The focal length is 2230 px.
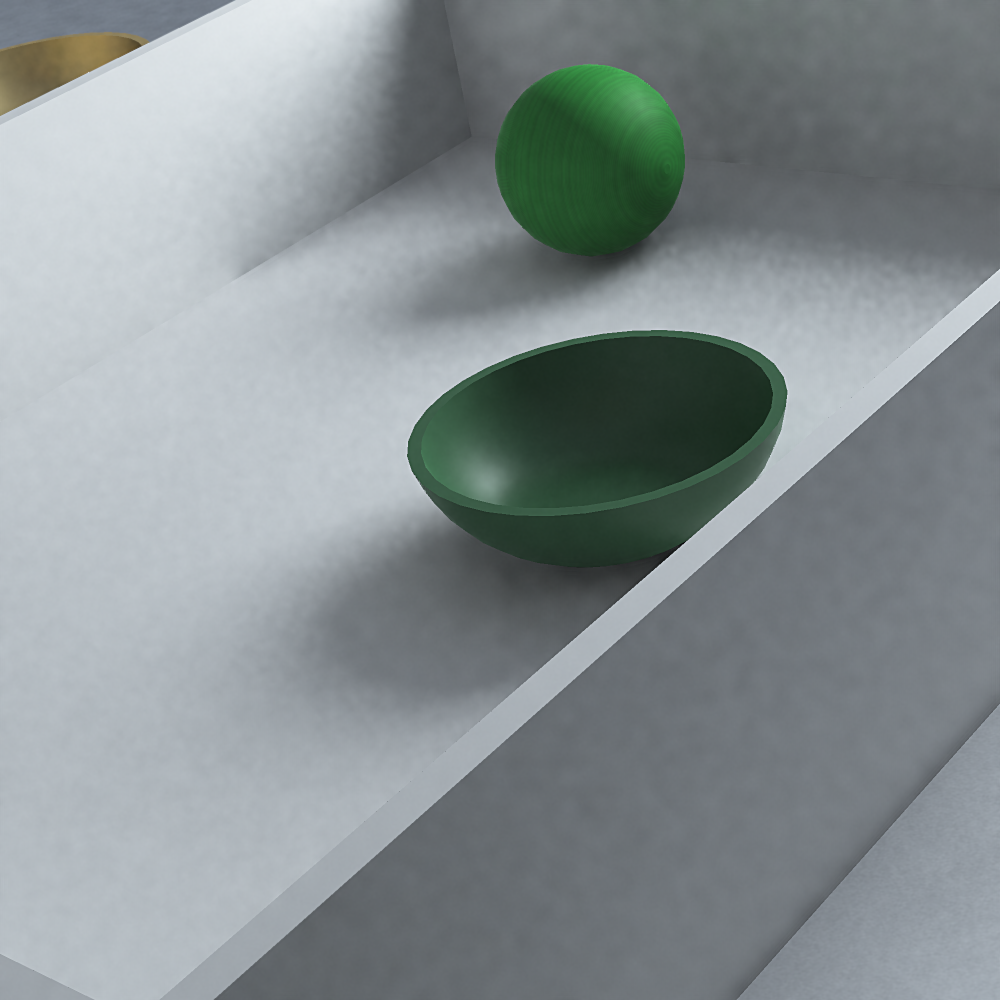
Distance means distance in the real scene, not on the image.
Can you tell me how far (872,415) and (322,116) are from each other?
34.3 cm

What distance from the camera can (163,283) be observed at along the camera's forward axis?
0.621m

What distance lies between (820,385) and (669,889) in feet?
0.699

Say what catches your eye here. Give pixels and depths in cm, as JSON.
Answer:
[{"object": "bowl", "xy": [600, 444], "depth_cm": 49.9}]

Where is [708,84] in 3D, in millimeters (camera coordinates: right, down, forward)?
(60, -119, 640)

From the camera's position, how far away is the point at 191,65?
2.018ft

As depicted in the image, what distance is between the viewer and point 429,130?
0.694 m

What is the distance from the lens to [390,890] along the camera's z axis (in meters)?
0.277

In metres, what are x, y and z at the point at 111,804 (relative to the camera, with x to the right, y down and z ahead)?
(-0.074, 0.058, 0.423)

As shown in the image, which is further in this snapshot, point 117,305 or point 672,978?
point 117,305

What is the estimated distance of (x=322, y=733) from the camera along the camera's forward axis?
430 mm

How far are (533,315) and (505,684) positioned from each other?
17.1cm

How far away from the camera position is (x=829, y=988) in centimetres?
34.6

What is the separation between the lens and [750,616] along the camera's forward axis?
33.1 cm

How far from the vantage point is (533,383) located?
0.501m

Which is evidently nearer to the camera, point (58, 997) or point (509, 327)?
point (58, 997)

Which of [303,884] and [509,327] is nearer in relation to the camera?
[303,884]

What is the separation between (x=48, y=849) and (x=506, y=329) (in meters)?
0.214
